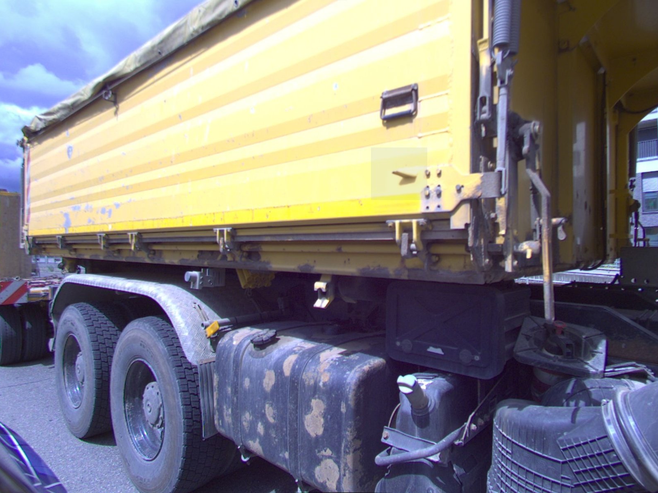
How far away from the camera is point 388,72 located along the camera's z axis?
1.12 meters

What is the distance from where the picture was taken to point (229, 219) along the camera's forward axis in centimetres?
206

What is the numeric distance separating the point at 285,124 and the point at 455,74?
2.24ft

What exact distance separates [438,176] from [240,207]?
1.06m

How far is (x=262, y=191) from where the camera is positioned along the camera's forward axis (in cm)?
192

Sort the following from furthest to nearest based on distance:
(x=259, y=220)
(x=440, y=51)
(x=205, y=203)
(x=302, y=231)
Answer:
1. (x=205, y=203)
2. (x=259, y=220)
3. (x=302, y=231)
4. (x=440, y=51)

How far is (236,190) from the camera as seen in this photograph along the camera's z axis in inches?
76.6

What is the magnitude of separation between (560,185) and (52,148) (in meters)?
3.89

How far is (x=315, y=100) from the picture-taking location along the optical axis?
146 centimetres

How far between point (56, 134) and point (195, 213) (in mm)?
2092

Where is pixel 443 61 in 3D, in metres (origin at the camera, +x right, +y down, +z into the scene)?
(0.32, -0.51, 1.14)

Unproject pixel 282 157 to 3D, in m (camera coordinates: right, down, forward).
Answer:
(-0.22, -0.40, 1.92)

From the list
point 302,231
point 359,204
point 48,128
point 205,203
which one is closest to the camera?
point 302,231

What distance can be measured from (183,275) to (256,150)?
1238 millimetres

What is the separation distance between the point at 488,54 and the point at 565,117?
374mm

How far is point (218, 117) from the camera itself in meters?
1.54

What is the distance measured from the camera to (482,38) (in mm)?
985

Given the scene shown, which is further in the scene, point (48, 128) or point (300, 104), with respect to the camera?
point (48, 128)

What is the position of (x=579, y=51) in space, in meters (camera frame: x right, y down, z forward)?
(0.73, -0.56, 1.17)

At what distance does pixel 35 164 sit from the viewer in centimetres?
397

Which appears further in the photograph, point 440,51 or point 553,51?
point 553,51

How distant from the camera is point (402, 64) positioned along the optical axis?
106 cm

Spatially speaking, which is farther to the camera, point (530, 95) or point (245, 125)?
point (245, 125)
